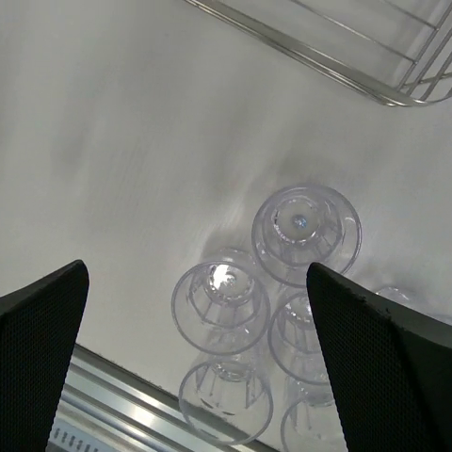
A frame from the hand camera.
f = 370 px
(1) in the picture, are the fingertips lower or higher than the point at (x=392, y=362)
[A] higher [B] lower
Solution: A
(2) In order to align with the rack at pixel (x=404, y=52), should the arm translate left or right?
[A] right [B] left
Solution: A
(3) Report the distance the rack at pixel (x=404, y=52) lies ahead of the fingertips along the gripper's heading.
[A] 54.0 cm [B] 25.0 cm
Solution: B
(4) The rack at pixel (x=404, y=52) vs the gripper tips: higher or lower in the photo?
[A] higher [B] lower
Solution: A
